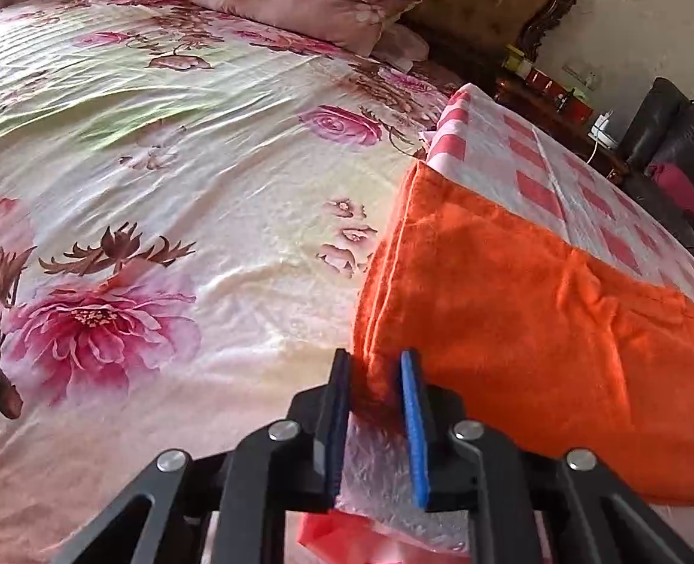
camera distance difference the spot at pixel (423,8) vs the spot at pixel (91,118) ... 78.5 cm
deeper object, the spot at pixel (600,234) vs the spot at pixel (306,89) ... The spot at pixel (306,89)
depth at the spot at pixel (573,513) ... 4.9 cm
